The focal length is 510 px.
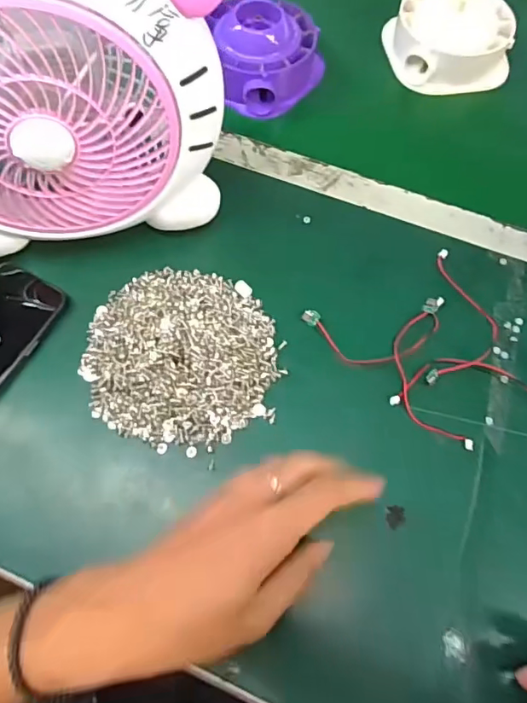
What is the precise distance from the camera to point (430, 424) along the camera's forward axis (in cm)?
42.1

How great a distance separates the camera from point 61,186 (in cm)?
37.7

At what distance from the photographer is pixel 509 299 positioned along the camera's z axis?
1.516 ft

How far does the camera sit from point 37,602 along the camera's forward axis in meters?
0.297

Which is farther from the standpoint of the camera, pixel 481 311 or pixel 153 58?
pixel 481 311

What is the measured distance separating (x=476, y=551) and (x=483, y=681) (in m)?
0.077

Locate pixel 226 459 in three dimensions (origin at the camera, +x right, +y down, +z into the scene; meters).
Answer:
(-0.029, 0.079, 0.408)

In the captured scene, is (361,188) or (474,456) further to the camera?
(361,188)

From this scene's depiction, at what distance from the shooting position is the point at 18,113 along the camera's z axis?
318mm

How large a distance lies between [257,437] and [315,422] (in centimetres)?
4.8

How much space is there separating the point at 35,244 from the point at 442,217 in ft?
1.260

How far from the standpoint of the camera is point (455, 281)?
46.1cm

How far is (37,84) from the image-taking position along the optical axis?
1.007 ft

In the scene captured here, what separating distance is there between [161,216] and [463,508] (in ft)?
1.105

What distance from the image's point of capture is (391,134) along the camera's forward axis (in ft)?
2.010

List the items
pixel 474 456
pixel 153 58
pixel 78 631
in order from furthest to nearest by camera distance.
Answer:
pixel 474 456 > pixel 153 58 > pixel 78 631

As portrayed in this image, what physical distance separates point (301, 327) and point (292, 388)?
55 millimetres

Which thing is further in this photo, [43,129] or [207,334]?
[207,334]

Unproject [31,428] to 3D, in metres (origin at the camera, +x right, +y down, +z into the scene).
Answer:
(-0.186, 0.057, 0.418)

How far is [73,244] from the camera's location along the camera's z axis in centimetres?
46.4

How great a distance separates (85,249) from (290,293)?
0.633ft

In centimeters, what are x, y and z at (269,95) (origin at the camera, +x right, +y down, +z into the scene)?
(0.6, -28.1, 52.4)

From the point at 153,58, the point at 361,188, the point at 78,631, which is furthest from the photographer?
the point at 361,188
